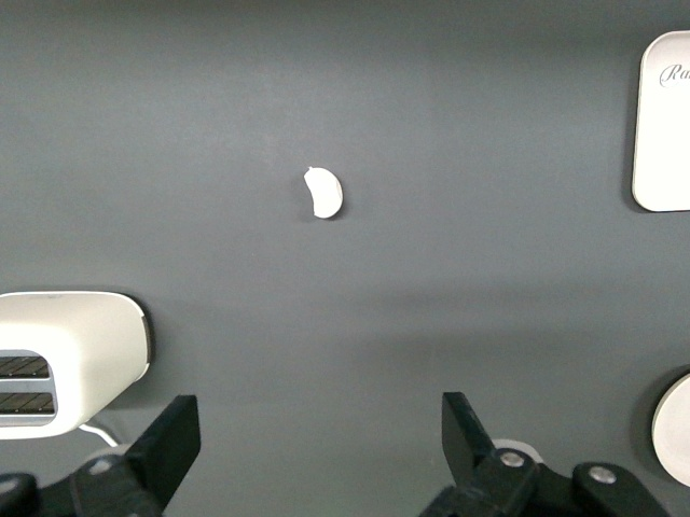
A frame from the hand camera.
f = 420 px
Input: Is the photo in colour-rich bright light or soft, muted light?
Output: The light is soft and muted, with gentle shadows on the grey surface.
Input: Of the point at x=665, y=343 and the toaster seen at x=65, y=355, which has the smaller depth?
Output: It looks like the toaster seen at x=65, y=355 is nearer.
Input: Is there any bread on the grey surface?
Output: No, none is visible.
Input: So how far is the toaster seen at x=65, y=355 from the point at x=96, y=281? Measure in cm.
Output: Best guess: 17.9 cm.
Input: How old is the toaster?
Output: Can't tell from the photo.
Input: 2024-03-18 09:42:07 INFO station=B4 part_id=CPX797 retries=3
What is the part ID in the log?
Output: The part ID in the log is CPX797.
